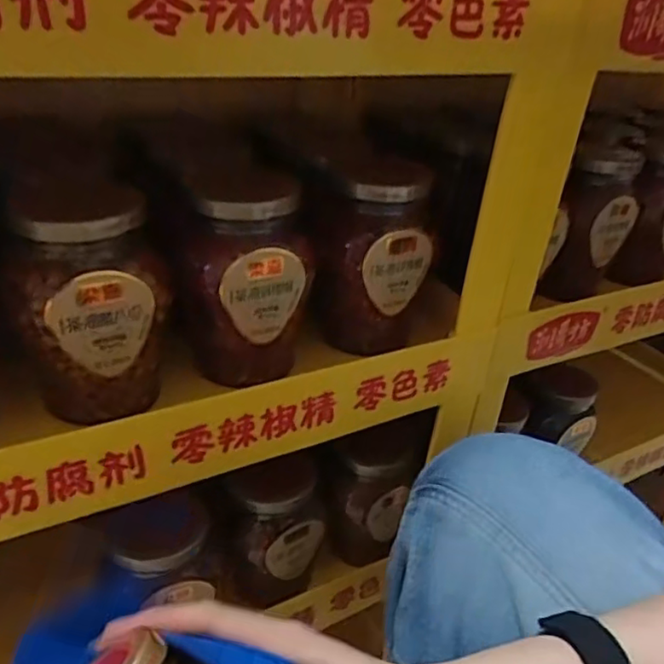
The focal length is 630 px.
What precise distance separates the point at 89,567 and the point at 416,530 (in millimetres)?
340

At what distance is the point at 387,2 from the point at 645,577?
343 millimetres

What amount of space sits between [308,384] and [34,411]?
0.167 metres

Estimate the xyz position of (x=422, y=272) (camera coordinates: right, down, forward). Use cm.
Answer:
(6.5, -4.0, 45.8)

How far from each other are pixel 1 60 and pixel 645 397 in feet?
2.824

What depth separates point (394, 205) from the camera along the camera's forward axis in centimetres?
42.4

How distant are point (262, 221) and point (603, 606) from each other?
0.300 meters

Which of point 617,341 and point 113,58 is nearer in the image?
point 113,58

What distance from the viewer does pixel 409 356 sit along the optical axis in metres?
0.435

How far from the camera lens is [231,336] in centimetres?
40.6

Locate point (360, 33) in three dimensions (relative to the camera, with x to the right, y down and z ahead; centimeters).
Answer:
(1.4, -13.7, 31.2)

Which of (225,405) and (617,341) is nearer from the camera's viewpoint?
(225,405)

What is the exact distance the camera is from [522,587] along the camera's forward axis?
363 millimetres

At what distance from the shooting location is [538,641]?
30.2cm

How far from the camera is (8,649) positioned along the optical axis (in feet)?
1.664

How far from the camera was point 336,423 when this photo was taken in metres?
0.424

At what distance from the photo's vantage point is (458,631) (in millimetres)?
375

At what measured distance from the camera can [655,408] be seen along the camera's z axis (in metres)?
0.860

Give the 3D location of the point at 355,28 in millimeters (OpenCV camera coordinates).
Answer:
(11, -138, 310)

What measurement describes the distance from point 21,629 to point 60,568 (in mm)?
58

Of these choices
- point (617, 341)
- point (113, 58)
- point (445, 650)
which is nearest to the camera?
point (113, 58)

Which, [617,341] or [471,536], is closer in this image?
[471,536]

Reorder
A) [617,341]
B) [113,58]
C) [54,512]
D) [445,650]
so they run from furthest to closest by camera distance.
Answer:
[617,341] → [445,650] → [54,512] → [113,58]
